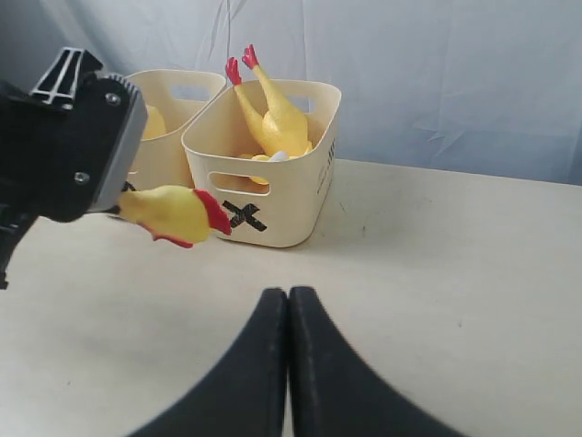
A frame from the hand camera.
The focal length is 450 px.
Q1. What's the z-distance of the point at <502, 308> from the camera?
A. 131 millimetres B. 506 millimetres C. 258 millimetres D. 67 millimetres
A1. B.

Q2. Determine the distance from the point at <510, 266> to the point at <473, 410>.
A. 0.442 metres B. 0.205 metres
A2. B.

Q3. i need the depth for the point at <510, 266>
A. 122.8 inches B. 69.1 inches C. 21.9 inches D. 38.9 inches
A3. C.

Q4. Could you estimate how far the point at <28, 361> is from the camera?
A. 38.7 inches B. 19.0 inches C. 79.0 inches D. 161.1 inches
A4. B.

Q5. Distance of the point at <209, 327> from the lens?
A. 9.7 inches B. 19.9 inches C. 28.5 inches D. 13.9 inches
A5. B.

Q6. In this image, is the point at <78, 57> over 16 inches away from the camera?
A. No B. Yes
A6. A.

